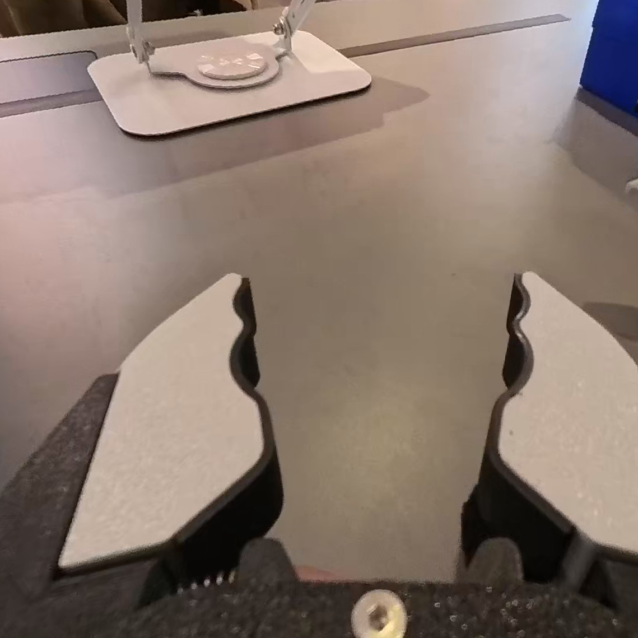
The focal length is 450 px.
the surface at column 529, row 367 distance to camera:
0.085 m
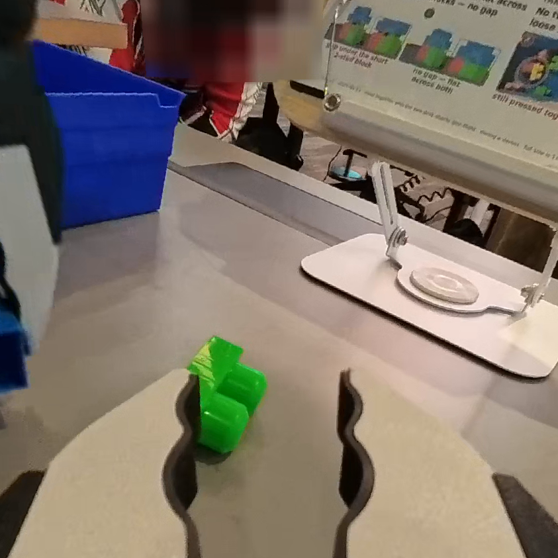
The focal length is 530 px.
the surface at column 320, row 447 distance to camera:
0.275 m
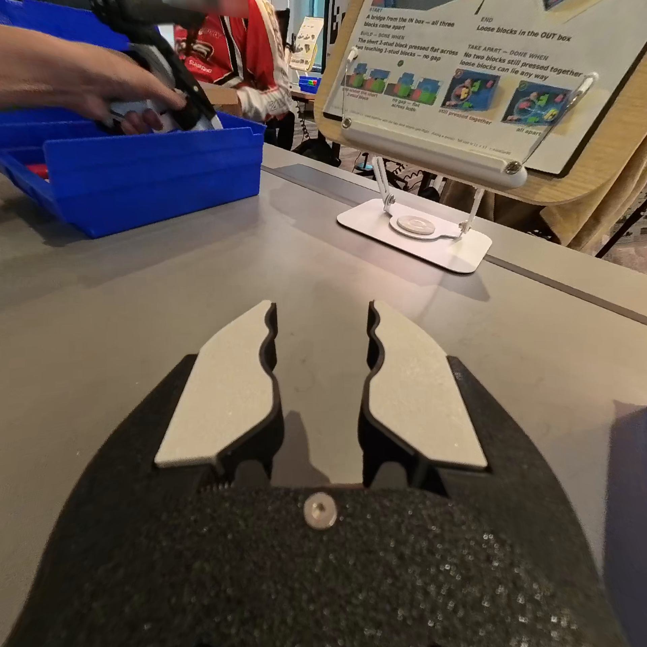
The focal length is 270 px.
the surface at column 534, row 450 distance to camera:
0.064 m
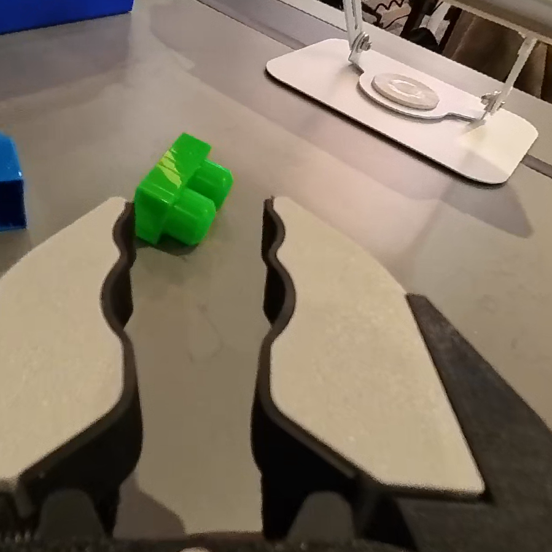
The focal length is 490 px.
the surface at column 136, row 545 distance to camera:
0.053 m
